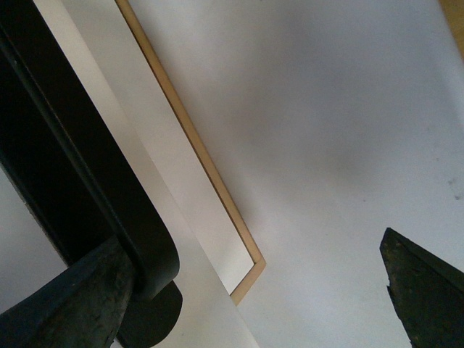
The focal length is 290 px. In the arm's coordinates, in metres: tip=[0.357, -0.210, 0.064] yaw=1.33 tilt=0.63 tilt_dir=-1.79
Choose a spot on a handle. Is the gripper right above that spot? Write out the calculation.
Handle: at (80, 182)
Where the gripper would land: (358, 134)
Offset right in the picture ≈ -0.046 m
Offset up in the picture ≈ 0.022 m, after correcting for the viewing angle (in raw pixels, the point is below the landing spot)
Picture right, in the arm's axes = (cos(yaw), sin(yaw)) = (cos(1.33), sin(1.33)) = (0.238, 0.971)
Picture up, in the arm's axes = (-sin(yaw), cos(yaw)) = (-0.971, 0.238)
Move = offset right × picture right + offset up × picture up = -0.046 × (0.238, 0.971) + 0.022 × (-0.971, 0.238) = (-0.032, -0.039) m
Target = tip + move = (0.357, -0.210) + (-0.032, -0.039) = (0.325, -0.249) m
Length of the move = √((-0.032)² + (-0.039)²) = 0.050 m
Lined up (within 0.02 m)? 0.050 ≥ 0.02, so no
